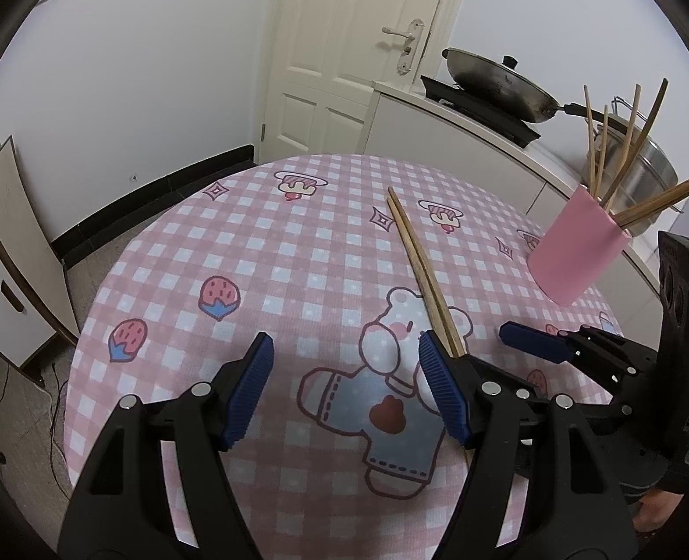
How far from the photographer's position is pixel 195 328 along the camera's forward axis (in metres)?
0.136

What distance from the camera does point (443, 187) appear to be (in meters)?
0.315

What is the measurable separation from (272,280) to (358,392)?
0.287 feet

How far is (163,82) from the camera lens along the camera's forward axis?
0.785 m

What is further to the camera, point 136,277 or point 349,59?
point 349,59

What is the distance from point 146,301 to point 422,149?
20.99 inches

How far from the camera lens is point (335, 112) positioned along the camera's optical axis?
3.545 ft

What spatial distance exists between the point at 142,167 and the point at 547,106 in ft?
5.323

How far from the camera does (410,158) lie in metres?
0.520

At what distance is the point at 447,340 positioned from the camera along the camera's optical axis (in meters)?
0.165

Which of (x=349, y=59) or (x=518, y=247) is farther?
(x=349, y=59)

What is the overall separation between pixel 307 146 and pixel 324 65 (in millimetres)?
451

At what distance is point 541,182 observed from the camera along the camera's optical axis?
0.378 m

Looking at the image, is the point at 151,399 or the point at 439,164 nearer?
the point at 151,399

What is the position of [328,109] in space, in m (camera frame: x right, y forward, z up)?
(-0.077, 1.090, 0.796)

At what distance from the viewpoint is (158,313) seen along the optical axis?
0.440ft

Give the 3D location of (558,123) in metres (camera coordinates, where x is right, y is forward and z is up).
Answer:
(0.709, 0.569, 0.505)

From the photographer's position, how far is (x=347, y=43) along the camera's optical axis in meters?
0.829

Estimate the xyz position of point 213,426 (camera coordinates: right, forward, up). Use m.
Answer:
(-0.038, 0.064, -0.043)

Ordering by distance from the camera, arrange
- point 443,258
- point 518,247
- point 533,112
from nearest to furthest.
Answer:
point 443,258, point 518,247, point 533,112

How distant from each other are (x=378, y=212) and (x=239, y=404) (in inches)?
8.15

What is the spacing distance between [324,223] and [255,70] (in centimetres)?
152.7

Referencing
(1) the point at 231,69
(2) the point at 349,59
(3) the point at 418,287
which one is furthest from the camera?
(1) the point at 231,69
